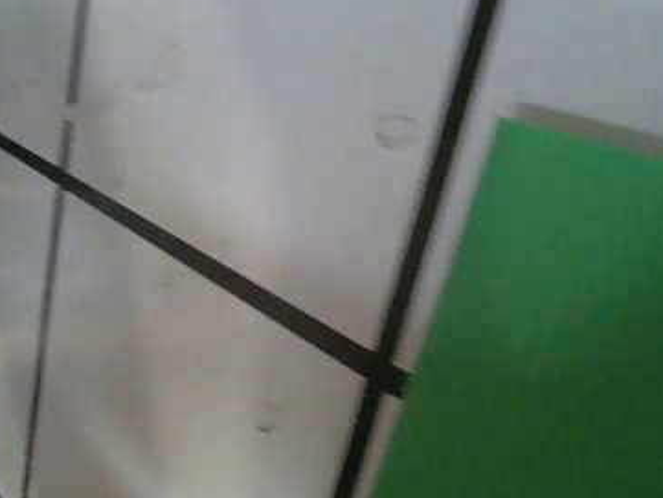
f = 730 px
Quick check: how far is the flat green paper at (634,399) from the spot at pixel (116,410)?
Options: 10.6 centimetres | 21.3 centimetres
10.6 centimetres
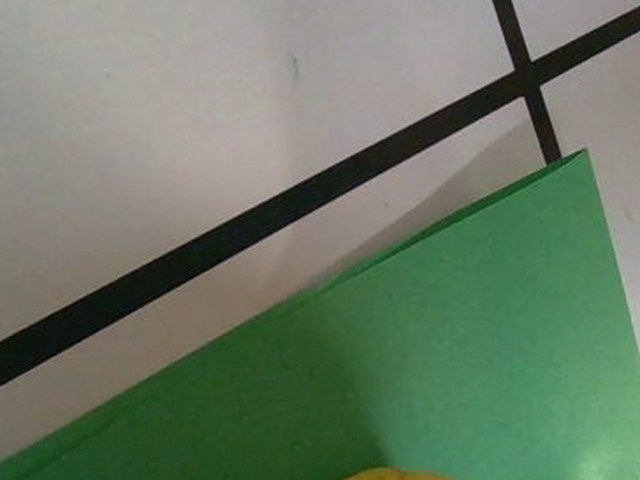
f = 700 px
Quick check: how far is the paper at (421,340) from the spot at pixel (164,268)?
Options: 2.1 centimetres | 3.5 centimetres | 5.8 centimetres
3.5 centimetres
